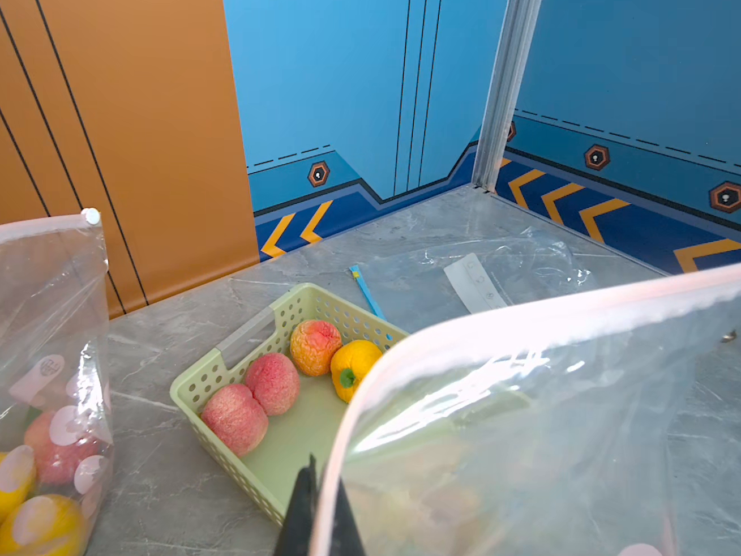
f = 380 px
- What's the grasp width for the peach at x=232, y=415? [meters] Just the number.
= 0.063
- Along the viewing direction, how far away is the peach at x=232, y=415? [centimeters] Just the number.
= 37.3
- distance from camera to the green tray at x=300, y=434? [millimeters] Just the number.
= 416
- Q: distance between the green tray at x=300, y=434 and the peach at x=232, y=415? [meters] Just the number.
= 0.085
